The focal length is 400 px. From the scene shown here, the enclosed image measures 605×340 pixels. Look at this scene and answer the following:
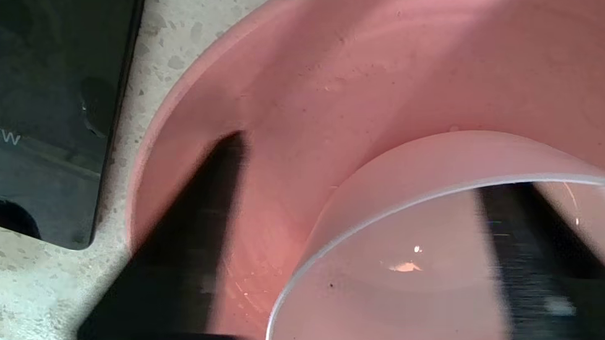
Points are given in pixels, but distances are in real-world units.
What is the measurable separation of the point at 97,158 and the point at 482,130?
135mm

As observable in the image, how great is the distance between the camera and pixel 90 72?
13.4cm

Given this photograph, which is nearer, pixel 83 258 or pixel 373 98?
pixel 373 98

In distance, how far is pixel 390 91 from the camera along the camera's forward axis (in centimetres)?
12.7

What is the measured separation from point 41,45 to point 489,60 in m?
0.139

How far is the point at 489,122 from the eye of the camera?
130mm

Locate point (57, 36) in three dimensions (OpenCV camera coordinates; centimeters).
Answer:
(-7.6, -4.2, 12.7)

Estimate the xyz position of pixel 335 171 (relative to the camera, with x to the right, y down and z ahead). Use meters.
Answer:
(0.012, 0.001, 0.142)

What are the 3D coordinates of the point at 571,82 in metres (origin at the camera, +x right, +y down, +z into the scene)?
(0.083, -0.027, 0.121)

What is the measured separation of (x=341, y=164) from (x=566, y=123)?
0.074 meters

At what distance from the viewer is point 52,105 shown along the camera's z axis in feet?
0.456

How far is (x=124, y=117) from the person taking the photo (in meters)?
0.142

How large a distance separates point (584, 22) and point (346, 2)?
67 mm

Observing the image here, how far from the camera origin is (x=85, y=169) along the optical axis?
151 mm

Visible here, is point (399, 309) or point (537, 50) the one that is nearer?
point (537, 50)

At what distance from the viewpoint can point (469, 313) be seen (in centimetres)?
15.9

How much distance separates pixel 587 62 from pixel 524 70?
0.019m

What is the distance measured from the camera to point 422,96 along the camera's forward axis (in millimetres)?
127

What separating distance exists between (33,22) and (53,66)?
14 mm

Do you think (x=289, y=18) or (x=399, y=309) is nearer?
(x=289, y=18)

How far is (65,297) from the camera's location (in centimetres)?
19.3
